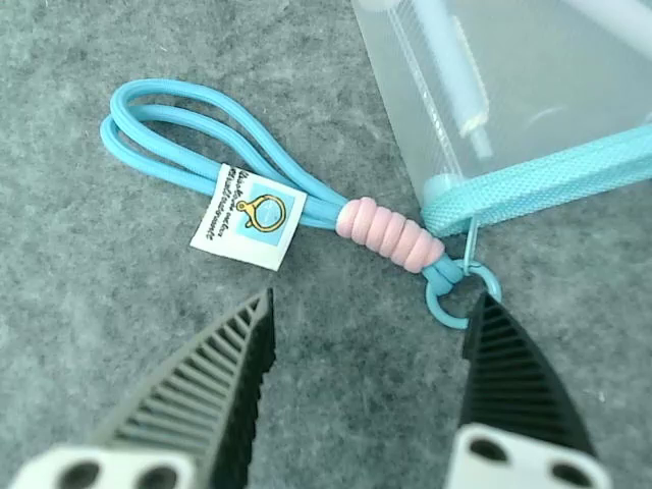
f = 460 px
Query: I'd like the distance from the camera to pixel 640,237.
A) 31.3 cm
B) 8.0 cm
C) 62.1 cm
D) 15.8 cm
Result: D
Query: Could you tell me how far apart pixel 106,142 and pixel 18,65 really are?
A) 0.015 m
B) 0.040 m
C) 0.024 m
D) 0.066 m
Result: D
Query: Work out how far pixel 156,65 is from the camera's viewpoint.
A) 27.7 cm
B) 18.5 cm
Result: B
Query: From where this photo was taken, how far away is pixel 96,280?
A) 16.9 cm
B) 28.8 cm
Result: A
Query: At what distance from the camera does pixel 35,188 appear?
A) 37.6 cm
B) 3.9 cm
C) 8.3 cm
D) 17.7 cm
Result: D
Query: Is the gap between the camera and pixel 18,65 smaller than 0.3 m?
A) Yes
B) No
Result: A
